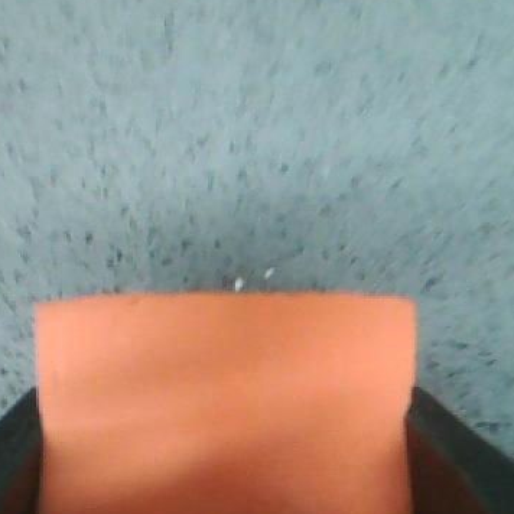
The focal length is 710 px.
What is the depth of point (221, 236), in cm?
19.7
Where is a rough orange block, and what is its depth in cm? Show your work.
Location: (225, 487)
Opposite edges: (42, 471), (406, 471)
Span in the image = 406 - 42 = 364 px
True span ~ 5.2 cm
Distance from the camera = focal length * true span / span in the image = 710 * 5.2 / 364 = 10.1 cm
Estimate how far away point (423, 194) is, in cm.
20.6
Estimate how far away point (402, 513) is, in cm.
10.1
